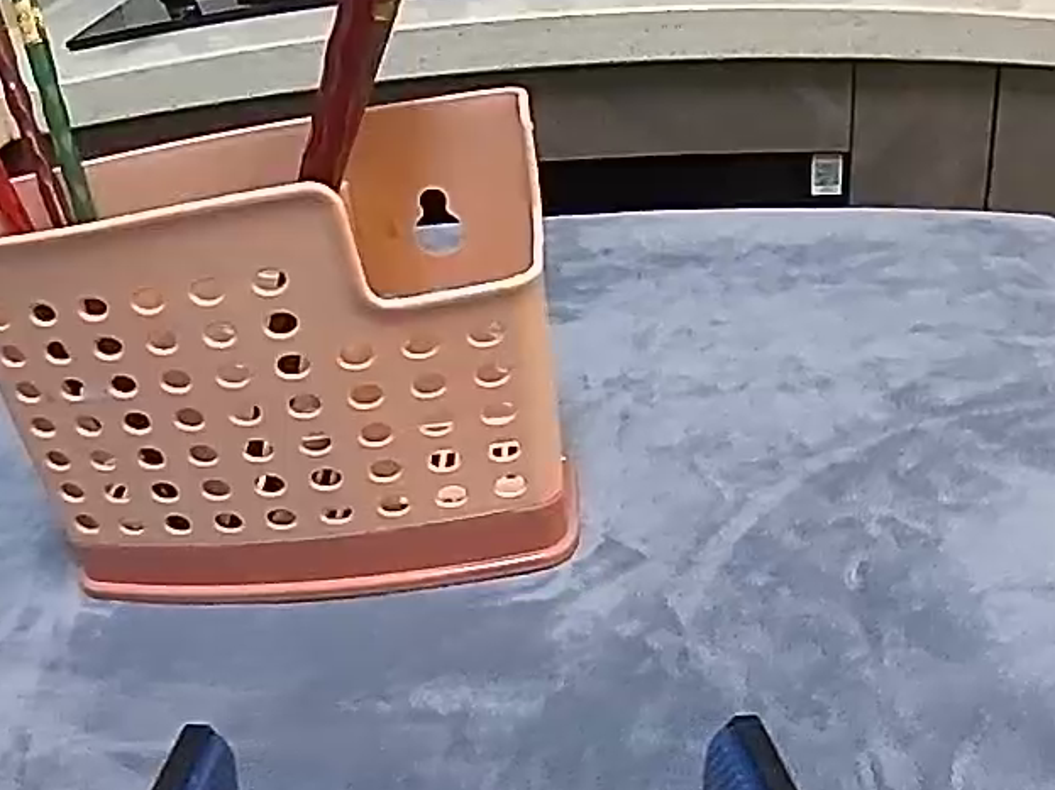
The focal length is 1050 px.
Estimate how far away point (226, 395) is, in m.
0.31
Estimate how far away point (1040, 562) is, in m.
0.31
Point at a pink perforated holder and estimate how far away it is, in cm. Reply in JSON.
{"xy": [261, 386], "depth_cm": 30.7}
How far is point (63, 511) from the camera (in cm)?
35.3
